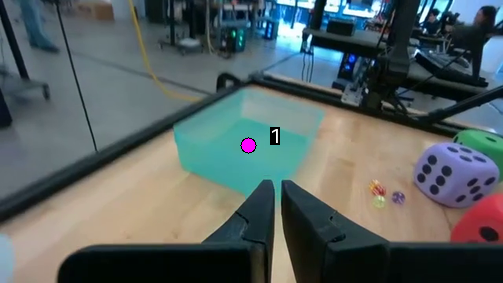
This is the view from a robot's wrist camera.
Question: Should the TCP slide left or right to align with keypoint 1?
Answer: Left.

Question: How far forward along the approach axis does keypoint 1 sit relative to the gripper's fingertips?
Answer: 13.9 inches.

